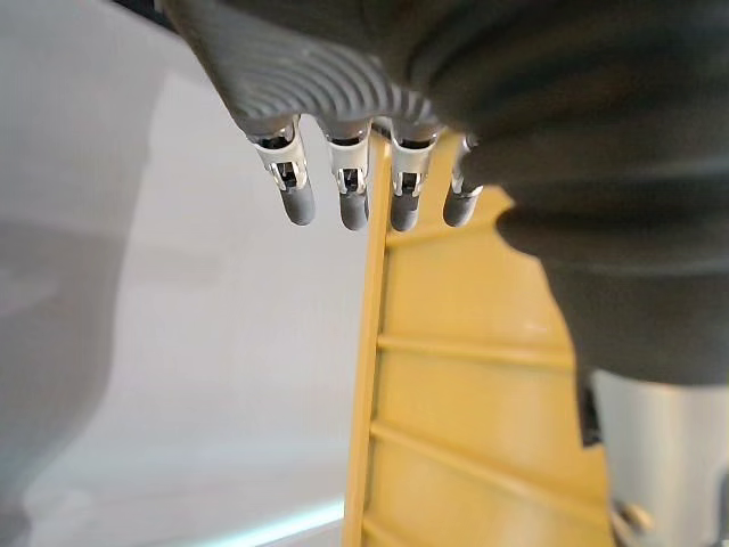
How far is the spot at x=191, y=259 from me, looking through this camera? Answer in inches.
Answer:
~26.4 in
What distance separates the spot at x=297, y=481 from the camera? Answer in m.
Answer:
~0.824 m
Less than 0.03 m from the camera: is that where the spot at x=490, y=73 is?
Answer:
No
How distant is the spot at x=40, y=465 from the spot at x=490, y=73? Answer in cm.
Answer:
~78.3 cm
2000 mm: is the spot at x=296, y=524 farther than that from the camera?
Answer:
No
